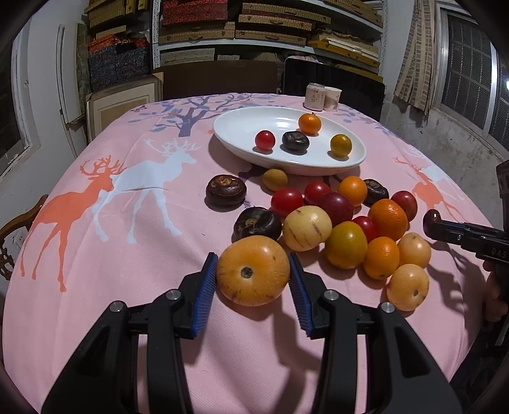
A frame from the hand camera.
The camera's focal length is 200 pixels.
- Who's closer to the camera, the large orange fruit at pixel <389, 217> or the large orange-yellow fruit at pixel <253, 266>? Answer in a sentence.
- Weighing the large orange fruit at pixel <389, 217> against the large orange-yellow fruit at pixel <253, 266> for camera distance, the nearer is the large orange-yellow fruit.
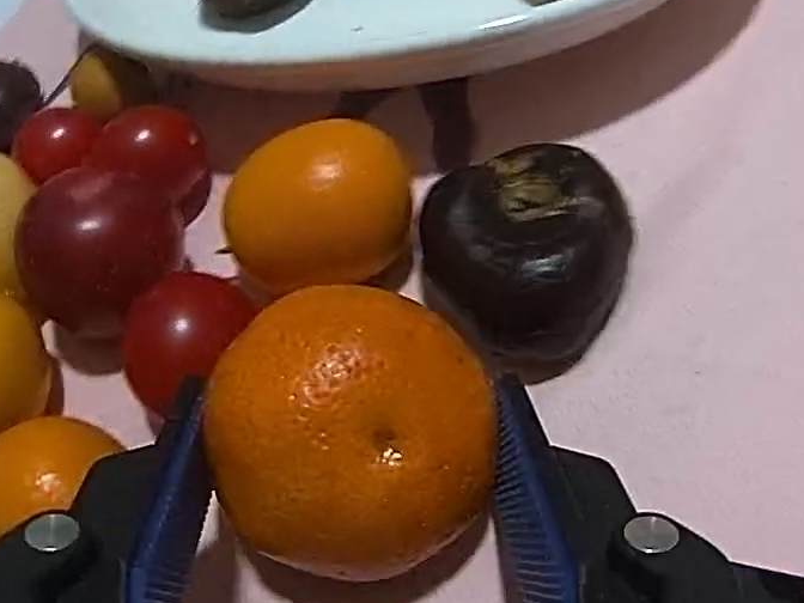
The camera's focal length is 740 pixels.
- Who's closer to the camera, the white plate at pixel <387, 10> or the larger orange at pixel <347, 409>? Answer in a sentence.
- Weighing the white plate at pixel <387, 10> against the larger orange at pixel <347, 409> for camera distance, the nearer is the larger orange.
